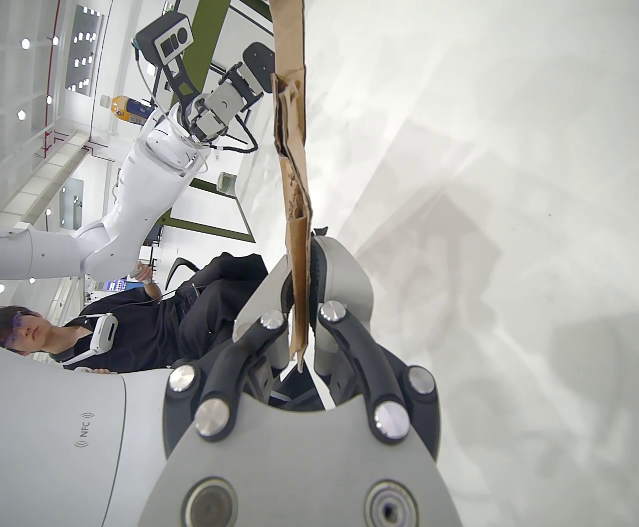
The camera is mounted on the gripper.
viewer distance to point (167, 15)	10.6 inches
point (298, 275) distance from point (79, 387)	14.6 inches
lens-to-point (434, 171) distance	8.0 inches
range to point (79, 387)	11.1 inches
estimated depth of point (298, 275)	4.1 inches
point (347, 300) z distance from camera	3.8 inches
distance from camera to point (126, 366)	35.6 inches
